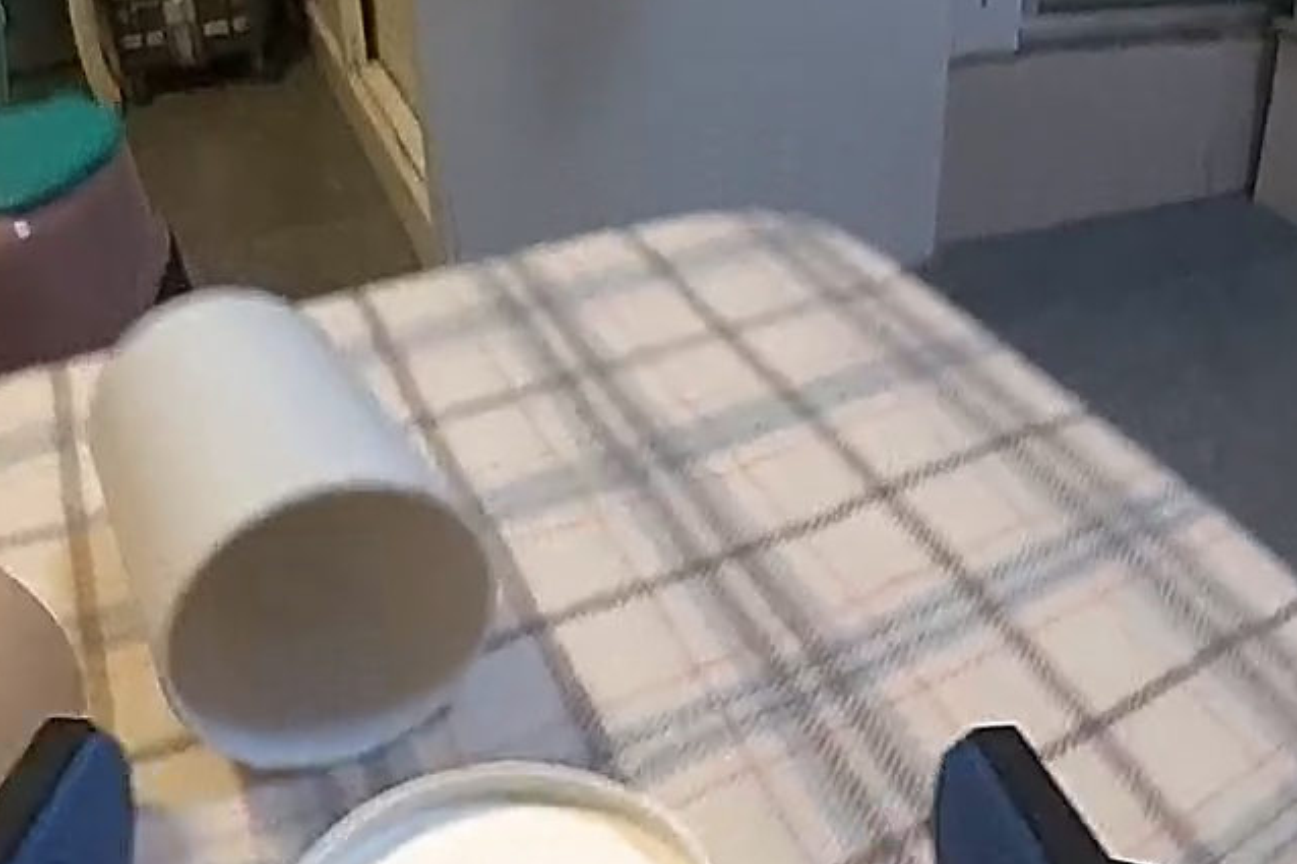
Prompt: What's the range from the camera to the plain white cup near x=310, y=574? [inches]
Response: 9.4 inches

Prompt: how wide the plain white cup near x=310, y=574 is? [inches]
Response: 2.6 inches

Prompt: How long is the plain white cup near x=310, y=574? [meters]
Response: 0.113 meters

